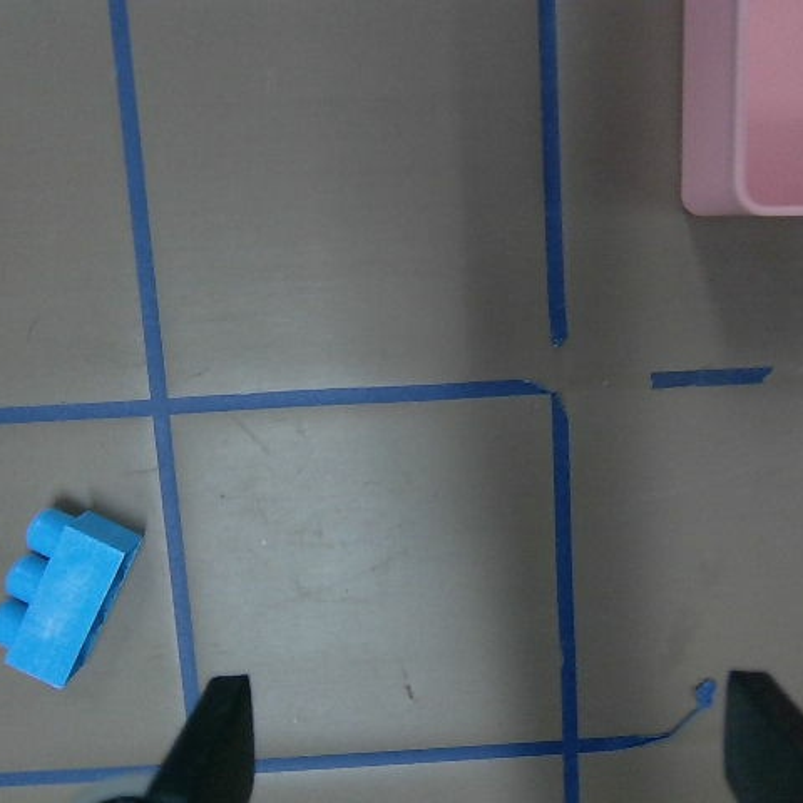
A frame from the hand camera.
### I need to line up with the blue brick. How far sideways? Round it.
Approximately 23 cm to the left.

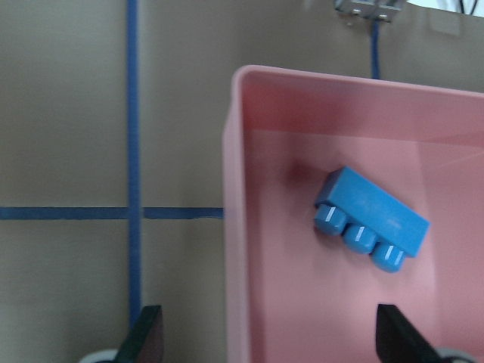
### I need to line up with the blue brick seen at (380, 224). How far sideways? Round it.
Approximately 11 cm to the right.

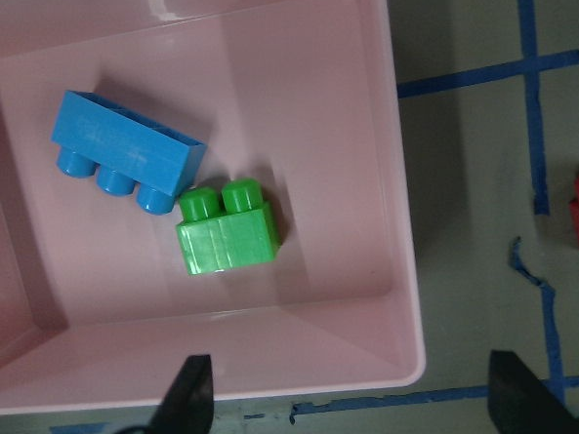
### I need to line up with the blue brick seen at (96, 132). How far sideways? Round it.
Approximately 16 cm to the left.

